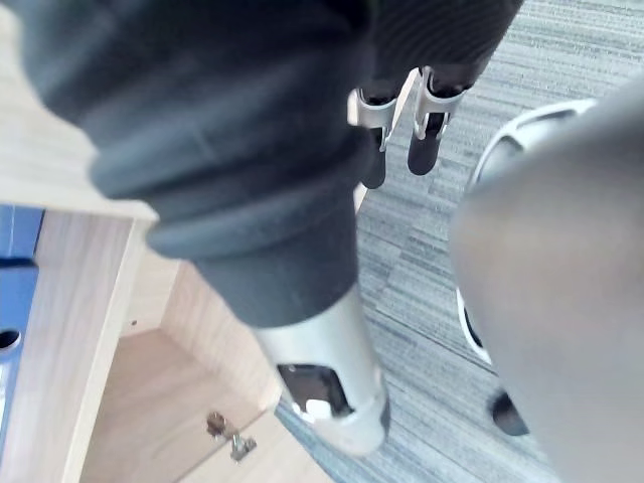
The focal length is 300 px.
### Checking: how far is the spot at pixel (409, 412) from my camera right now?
23 inches

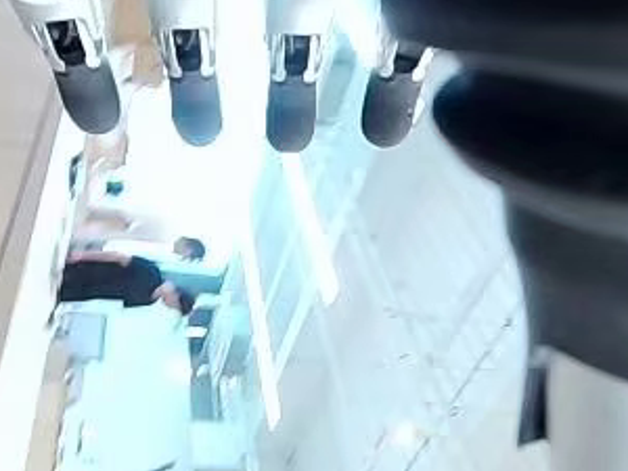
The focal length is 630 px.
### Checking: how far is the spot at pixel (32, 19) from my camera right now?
5 inches

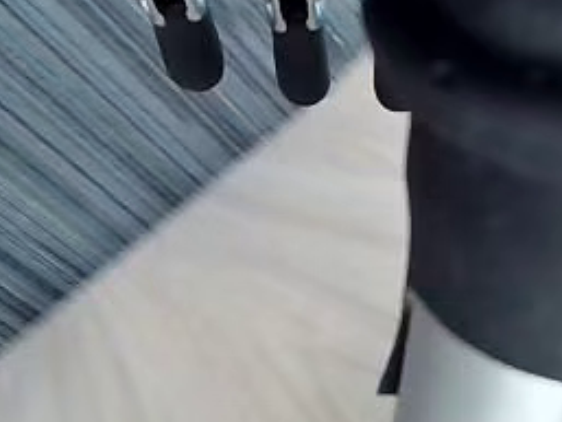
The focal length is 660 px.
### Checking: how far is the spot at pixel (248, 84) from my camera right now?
27 inches

